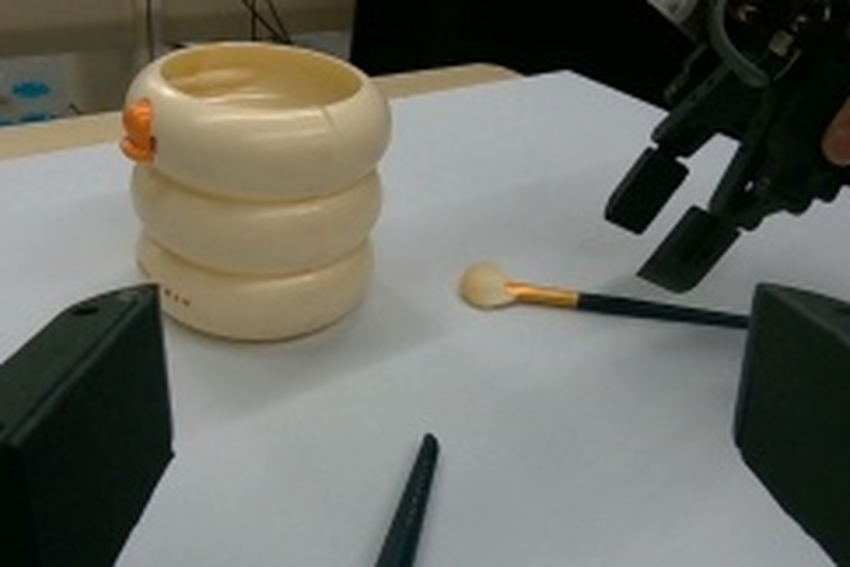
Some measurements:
Width-wise, the holder comes in at 9.7 cm.
Looking through the camera, the holder is about 26.8 cm away.
